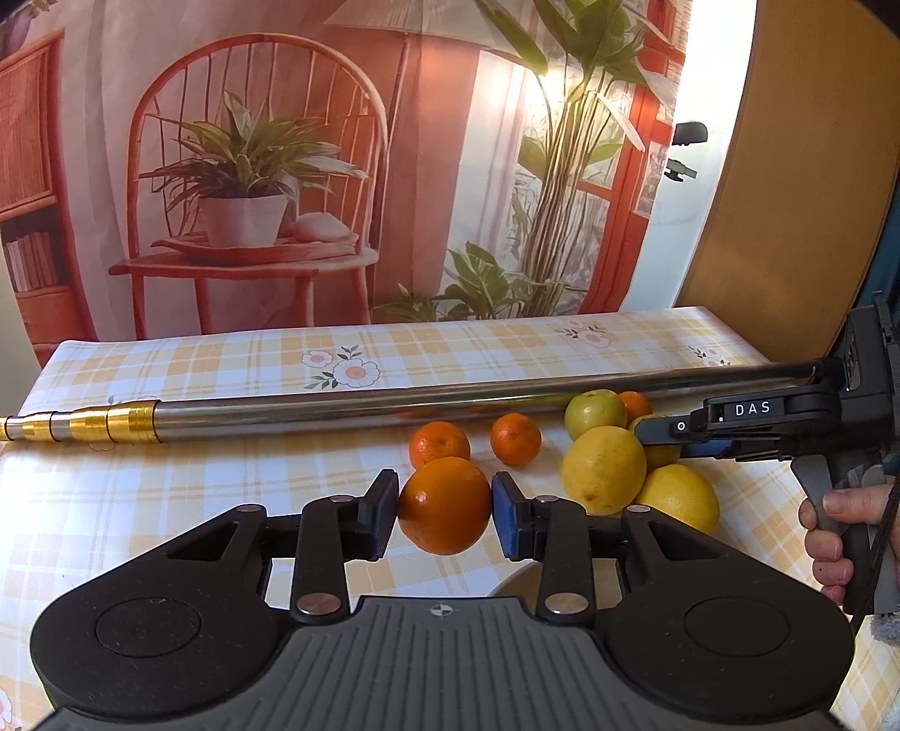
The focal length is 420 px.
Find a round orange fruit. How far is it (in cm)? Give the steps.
Location: (445, 501)
Opposite edges: (411, 541), (481, 471)
Span in the image = sqrt((481 - 411)^2 + (541 - 471)^2) = 99 px
Actual span ≈ 3.5 cm
Depth = focal length * actual span / span in the image = 420 * 3.5 / 99 = 14.8 cm
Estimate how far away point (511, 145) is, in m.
0.575
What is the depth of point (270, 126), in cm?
47.7
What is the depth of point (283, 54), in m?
0.411
